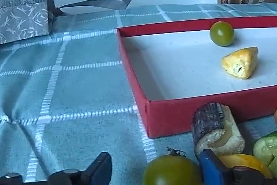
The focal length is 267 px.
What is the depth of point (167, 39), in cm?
36.1
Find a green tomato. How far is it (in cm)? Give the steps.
Position in the image: (221, 32)
Endpoints: (209, 34), (235, 34)
Apparent size = 235 - 209 = 26 px
Real size ≈ 3.5 cm
Depth = focal length × real size / apparent size = 267 × 3.5 / 26 = 35.9 cm
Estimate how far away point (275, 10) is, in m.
0.579
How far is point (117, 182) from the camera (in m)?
0.171
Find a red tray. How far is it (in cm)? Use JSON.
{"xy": [263, 102], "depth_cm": 21.1}
